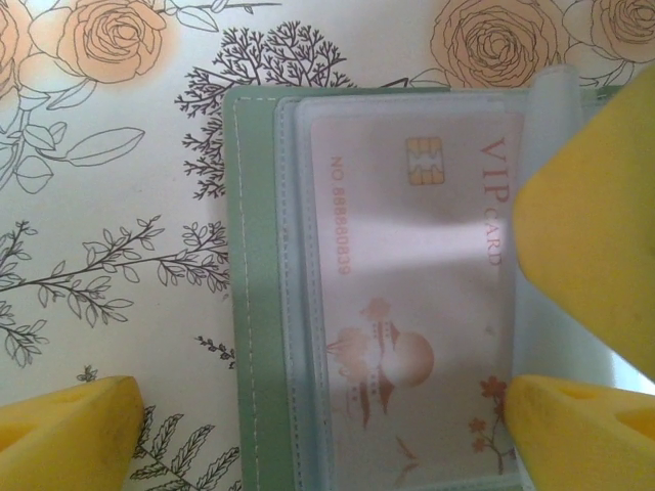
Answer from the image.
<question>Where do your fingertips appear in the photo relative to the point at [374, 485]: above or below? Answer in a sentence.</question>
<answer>In the photo, the fingertips are above the point at [374, 485].</answer>
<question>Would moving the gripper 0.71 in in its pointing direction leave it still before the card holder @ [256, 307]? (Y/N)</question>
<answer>N.</answer>
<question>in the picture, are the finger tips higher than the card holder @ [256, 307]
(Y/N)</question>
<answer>N.</answer>
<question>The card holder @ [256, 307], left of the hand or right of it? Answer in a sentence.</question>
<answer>To line up with the card holder @ [256, 307], the gripper must shift left.</answer>
